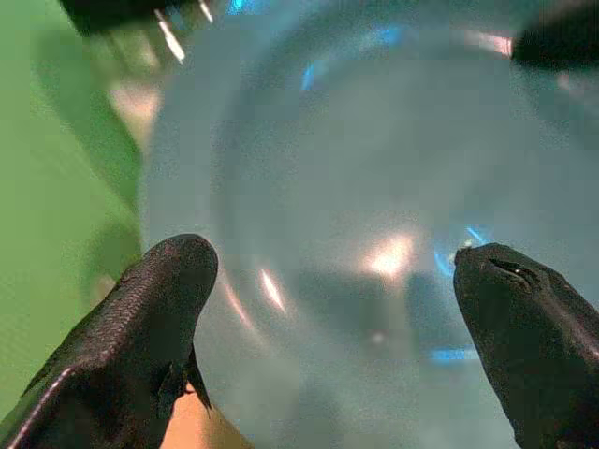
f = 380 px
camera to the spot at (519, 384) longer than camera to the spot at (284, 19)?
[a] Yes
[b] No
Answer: [b]
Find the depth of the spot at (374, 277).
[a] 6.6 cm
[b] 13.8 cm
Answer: [b]
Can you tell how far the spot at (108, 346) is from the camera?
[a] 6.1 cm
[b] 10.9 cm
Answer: [a]
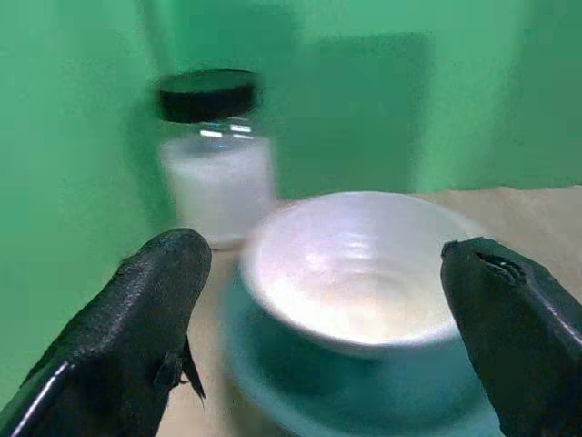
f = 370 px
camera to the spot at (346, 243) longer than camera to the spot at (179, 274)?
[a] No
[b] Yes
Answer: [b]
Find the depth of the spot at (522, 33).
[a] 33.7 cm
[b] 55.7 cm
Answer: [a]
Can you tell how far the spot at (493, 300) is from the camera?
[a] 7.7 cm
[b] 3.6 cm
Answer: [a]
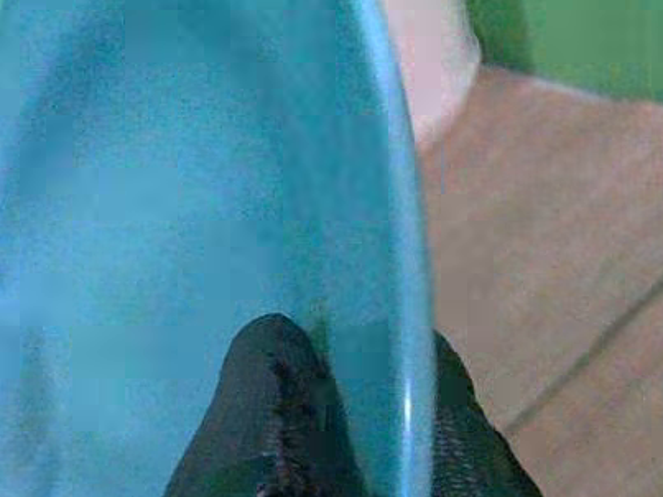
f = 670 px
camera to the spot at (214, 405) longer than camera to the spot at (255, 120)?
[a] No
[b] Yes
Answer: [a]
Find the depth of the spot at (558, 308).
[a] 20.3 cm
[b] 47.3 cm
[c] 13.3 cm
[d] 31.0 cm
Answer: [a]
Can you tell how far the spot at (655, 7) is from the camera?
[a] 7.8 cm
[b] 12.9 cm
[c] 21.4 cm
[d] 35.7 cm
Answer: [c]
